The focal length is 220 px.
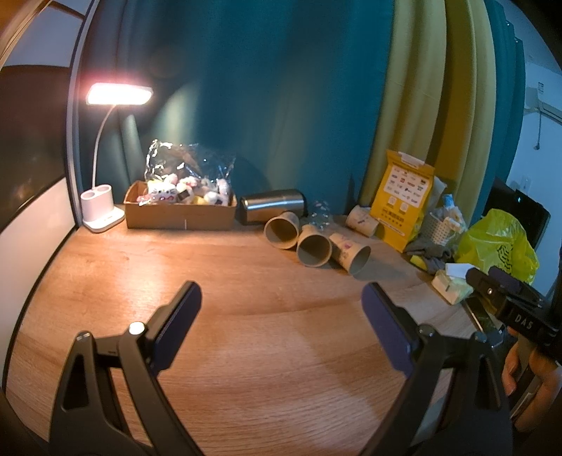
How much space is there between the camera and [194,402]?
6.48 inches

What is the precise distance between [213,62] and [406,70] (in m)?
0.583

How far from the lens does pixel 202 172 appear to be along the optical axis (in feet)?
1.567

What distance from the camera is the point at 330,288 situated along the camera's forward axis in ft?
1.258

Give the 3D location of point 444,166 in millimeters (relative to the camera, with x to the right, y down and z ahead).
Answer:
(629, -238, 615)

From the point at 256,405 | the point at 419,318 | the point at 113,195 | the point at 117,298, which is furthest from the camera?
the point at 113,195

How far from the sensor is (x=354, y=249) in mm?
405

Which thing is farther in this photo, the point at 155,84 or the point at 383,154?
the point at 383,154

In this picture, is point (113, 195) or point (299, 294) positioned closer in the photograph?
point (299, 294)

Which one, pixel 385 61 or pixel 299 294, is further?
pixel 385 61

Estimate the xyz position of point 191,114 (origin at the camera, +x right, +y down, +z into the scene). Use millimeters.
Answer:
(-200, -263, 418)

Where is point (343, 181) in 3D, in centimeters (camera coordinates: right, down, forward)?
(20.2, -14.8, 64.2)

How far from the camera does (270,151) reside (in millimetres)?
550

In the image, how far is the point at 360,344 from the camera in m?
0.277

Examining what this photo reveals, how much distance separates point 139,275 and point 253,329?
210 mm

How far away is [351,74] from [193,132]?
17.57 inches

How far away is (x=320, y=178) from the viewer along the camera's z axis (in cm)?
61.3

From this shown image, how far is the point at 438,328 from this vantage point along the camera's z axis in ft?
1.013

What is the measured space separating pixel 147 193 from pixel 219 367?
353 millimetres

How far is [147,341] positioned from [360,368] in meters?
0.284

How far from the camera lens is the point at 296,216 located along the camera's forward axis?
55.5 cm

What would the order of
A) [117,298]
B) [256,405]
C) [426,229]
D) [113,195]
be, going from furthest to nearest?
[426,229], [113,195], [117,298], [256,405]

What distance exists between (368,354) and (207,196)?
0.440 meters
